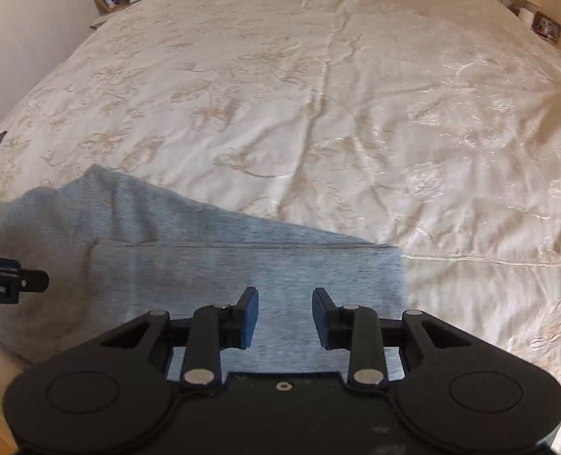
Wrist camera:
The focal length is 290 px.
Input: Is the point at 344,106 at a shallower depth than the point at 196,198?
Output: Nope.
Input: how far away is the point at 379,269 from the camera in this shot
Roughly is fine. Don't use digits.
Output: Nine inches.
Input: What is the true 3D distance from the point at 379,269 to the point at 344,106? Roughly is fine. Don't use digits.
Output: Nine inches.
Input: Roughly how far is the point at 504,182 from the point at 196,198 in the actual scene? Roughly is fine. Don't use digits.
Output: Fifteen inches.
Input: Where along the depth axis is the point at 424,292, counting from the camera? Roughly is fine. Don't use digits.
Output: Nine inches.
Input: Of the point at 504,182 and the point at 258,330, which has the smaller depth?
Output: The point at 258,330.
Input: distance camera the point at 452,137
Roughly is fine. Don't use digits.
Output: Thirteen inches.
